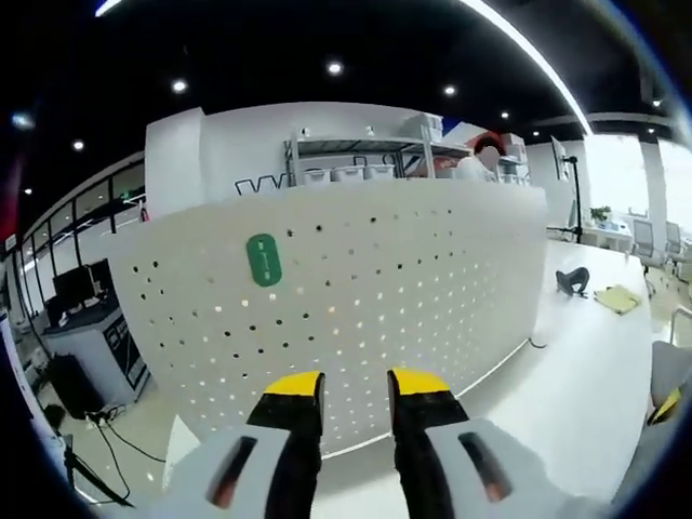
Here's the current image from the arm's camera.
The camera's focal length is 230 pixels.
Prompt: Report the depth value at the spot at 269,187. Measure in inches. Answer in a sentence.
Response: Along the camera's viewing axis, the spot at 269,187 is 91.9 in out.

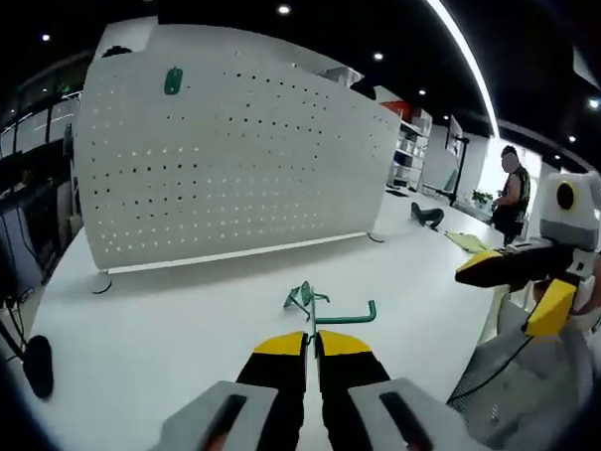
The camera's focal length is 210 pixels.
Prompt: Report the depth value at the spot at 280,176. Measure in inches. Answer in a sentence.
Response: Along the camera's viewing axis, the spot at 280,176 is 15.3 in out.

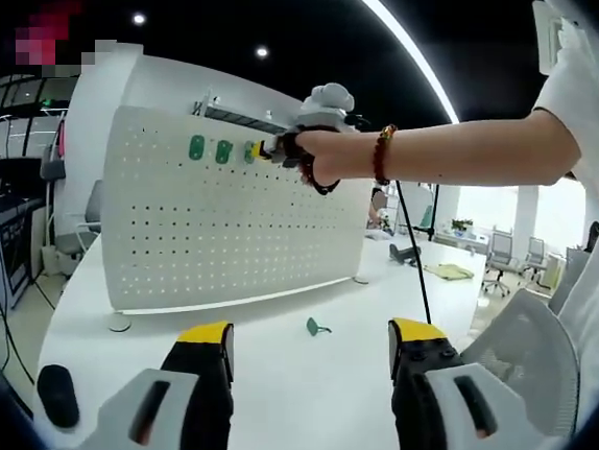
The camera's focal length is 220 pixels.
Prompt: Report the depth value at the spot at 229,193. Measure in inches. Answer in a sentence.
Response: Along the camera's viewing axis, the spot at 229,193 is 15.8 in out.

